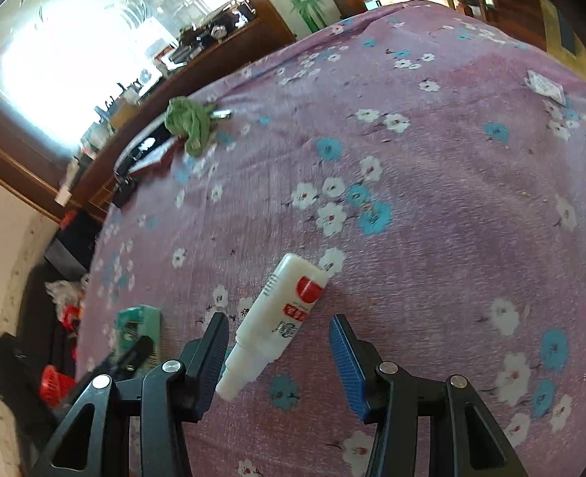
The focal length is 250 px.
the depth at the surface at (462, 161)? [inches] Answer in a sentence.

In camera coordinates, the surface at (462, 161) has a depth of 5.6 in.

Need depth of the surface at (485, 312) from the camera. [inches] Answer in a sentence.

The distance from the camera to the surface at (485, 312) is 3.9 in.

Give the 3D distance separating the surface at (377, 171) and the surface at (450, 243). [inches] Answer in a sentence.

The vector from the surface at (377, 171) to the surface at (450, 243) has a length of 3.0 in.

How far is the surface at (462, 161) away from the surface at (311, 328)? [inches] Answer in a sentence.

distance from the surface at (462, 161) to the surface at (311, 328) is roughly 6.2 in

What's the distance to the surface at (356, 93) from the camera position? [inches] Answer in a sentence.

The distance from the camera to the surface at (356, 93) is 9.3 in.

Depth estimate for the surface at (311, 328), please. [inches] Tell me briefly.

The depth of the surface at (311, 328) is 5.6 in.

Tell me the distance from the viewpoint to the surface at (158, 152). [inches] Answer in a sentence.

The surface at (158, 152) appears at a camera distance of 15.4 in.

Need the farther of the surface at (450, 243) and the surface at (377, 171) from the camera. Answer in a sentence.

Of the surface at (450, 243) and the surface at (377, 171), the one with the larger depth is the surface at (377, 171).

